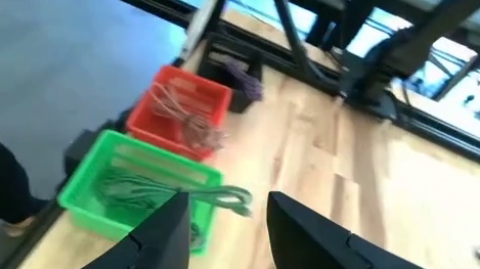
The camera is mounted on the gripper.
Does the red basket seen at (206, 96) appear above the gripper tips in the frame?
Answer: Yes
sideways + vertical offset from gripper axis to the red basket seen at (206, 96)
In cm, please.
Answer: Left 0.5 centimetres, then down 5.1 centimetres
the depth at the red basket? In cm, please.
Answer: Roughly 52.0 centimetres
